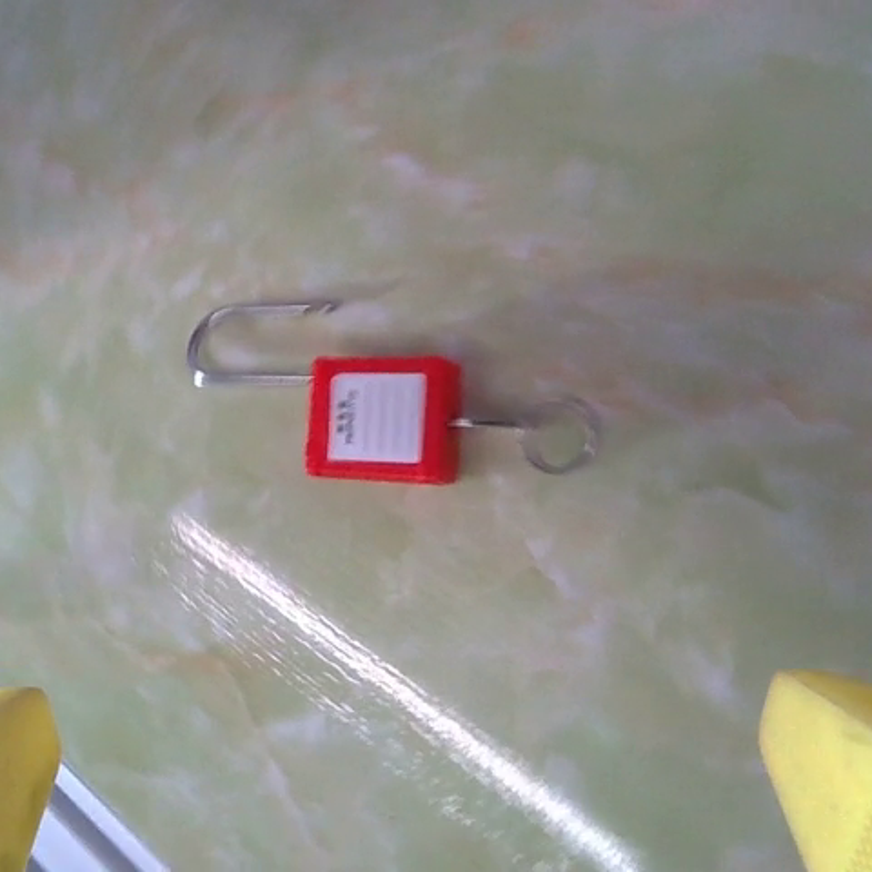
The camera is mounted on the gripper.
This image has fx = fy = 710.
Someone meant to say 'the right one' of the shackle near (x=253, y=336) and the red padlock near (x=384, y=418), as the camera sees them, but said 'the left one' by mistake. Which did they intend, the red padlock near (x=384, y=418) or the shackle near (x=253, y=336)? the red padlock
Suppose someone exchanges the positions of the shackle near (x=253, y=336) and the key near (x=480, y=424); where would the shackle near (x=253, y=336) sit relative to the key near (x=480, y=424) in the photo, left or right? right
